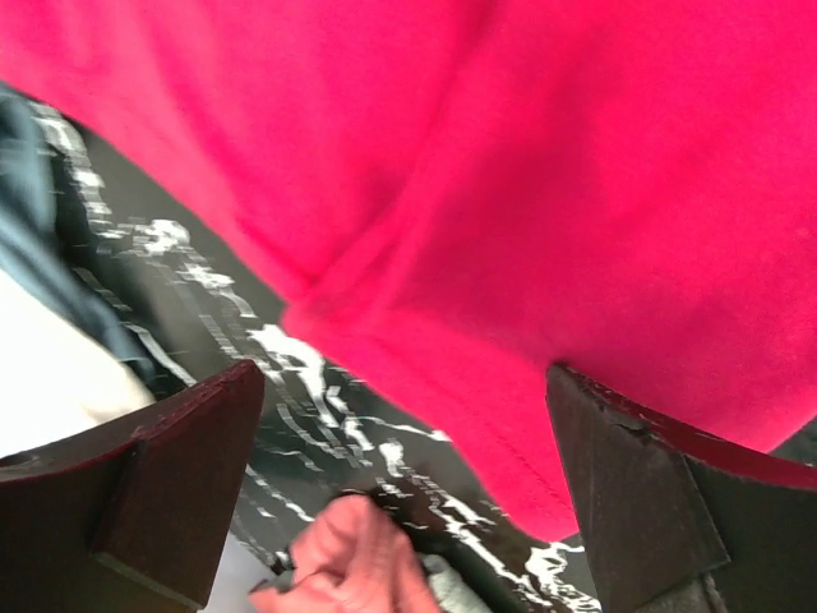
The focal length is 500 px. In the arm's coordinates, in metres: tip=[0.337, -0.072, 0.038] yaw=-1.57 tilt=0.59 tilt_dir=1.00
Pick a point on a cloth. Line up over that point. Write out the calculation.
Cloth: pixel (355, 561)
Where the gripper would land: (432, 344)
Offset right in the image ≈ -0.025 m
Offset up in the image ≈ -0.119 m
Image right, in the arm's axes = (cos(yaw), sin(yaw)) = (cos(-1.57), sin(-1.57)) = (0.001, -1.000)
Image up, in the arm's axes = (-sin(yaw), cos(yaw)) = (1.000, 0.001)
Move = offset right × image right + offset up × image up = -0.025 × (0.001, -1.000) + (-0.119) × (1.000, 0.001) = (-0.119, 0.025) m
Target = tip + move = (0.337, -0.072) + (-0.119, 0.025) = (0.218, -0.047) m
Length of the move = √((-0.119)² + 0.025²) = 0.122 m
Lined up already (within 0.02 m)? 0.122 ≥ 0.02, so no
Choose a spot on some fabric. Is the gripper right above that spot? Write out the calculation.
Fabric: pixel (483, 192)
Where the gripper would land: (432, 344)
Offset right in the image ≈ 0.014 m
Offset up in the image ≈ 0.054 m
Image right, in the arm's axes = (cos(yaw), sin(yaw)) = (cos(-1.57), sin(-1.57)) = (0.001, -1.000)
Image up, in the arm's axes = (-sin(yaw), cos(yaw)) = (1.000, 0.001)
Move = offset right × image right + offset up × image up = 0.014 × (0.001, -1.000) + 0.054 × (1.000, 0.001) = (0.054, -0.014) m
Target = tip + move = (0.337, -0.072) + (0.054, -0.014) = (0.391, -0.086) m
Length of the move = √(0.054² + (-0.014)²) = 0.056 m
Lined up (within 0.02 m)? 0.056 ≥ 0.02, so no
